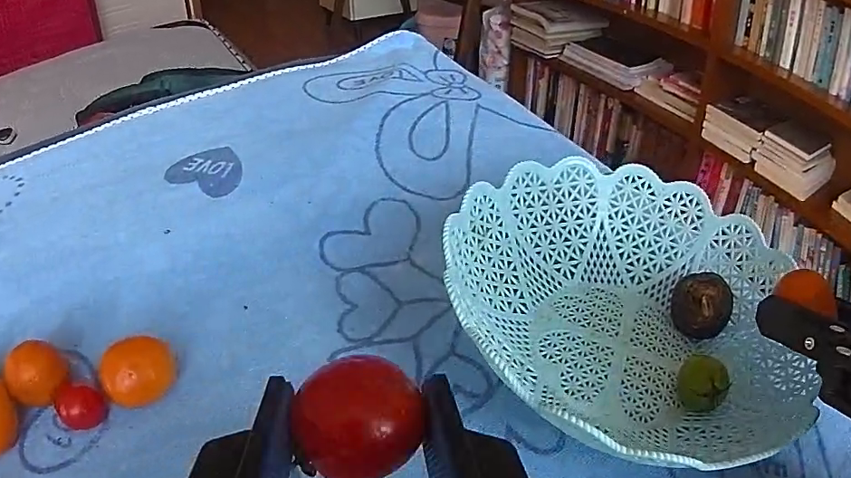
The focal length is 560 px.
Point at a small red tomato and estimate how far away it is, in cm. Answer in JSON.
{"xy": [355, 414], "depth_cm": 10.5}
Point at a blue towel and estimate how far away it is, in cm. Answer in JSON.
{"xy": [260, 222], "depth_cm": 38.2}
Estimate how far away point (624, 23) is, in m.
1.58
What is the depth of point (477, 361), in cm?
28.4
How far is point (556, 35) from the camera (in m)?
1.61
